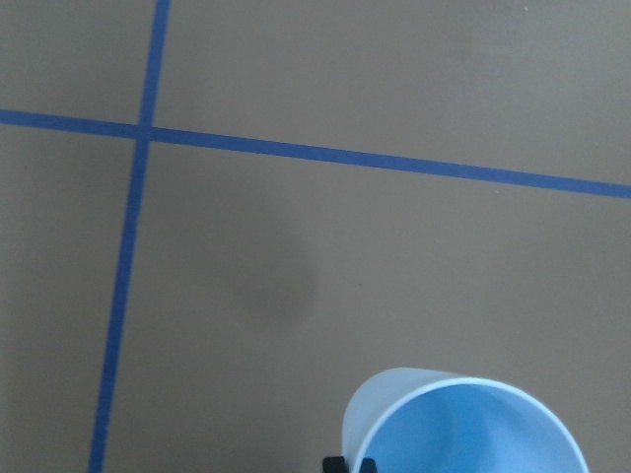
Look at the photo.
> What is the distance between the camera and the spot at column 129, row 443?
319 millimetres
> Estimate how far from the lens the spot at column 359, row 214 is.
333 millimetres
> does the spot at column 110, row 191 exceed 700 millimetres in distance from the camera
(Y/N)
N
> Judging from the image, how far is the spot at column 7, row 167 from the spot at column 287, row 300?
215 millimetres
> Estimate, in the real 3D scene, the distance from the spot at column 359, row 214 to the spot at column 129, row 443.
229 millimetres
